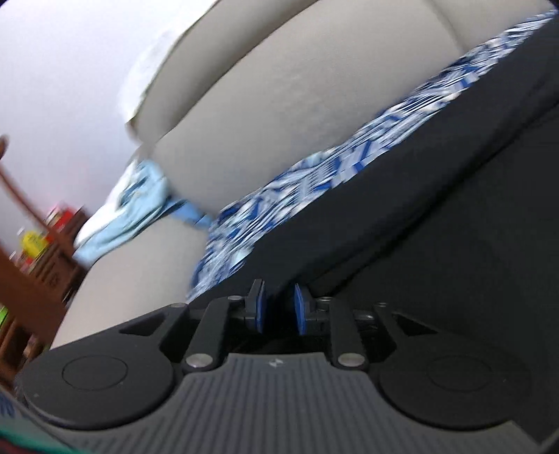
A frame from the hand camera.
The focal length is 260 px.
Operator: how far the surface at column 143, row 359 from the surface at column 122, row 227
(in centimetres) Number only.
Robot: 53.0
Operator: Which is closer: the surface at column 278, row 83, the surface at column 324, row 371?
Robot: surface at column 324, row 371
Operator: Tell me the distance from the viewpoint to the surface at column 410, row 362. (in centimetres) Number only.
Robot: 5.1
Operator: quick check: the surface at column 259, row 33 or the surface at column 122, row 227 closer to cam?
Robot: surface at column 259, row 33
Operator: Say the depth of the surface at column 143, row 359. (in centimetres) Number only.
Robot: 5.2
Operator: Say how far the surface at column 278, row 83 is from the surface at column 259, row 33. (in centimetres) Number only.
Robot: 12.4
